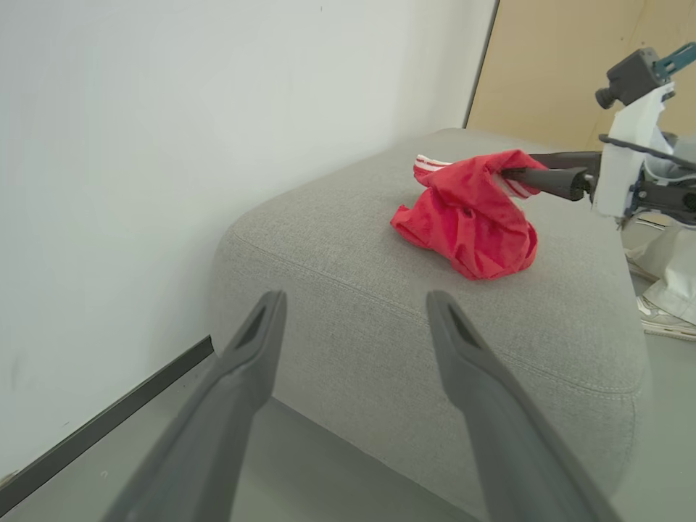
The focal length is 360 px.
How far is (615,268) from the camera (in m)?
0.440

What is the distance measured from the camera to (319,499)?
49.7 centimetres

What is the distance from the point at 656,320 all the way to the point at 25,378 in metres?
1.270

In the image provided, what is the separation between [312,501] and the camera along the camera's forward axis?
49.5 cm

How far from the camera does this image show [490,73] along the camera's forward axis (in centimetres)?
151.4

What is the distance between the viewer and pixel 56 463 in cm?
48.0

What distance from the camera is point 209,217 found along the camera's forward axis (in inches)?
22.23

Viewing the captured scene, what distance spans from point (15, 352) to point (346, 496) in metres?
0.451

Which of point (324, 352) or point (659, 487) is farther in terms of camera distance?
point (659, 487)

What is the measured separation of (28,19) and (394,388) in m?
0.478

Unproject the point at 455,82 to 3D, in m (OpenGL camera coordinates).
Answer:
(0.413, 0.687, -1.326)

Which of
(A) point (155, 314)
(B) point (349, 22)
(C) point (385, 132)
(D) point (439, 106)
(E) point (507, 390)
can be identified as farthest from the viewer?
(D) point (439, 106)

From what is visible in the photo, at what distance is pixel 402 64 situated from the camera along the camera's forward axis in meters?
0.902

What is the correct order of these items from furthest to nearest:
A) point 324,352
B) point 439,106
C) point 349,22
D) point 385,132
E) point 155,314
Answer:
point 439,106 → point 385,132 → point 349,22 → point 155,314 → point 324,352

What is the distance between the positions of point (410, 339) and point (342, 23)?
59.8 cm

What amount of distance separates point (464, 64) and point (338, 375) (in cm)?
139.0

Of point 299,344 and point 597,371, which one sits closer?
point 597,371

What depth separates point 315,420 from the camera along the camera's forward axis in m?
0.455

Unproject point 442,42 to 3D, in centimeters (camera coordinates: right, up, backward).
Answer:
(29.6, 68.6, -107.5)

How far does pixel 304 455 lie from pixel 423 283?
1.169ft

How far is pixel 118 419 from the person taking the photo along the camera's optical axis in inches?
21.77

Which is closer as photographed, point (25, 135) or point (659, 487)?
point (25, 135)

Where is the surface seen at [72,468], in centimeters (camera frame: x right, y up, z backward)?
(-38.0, -28.8, -48.9)
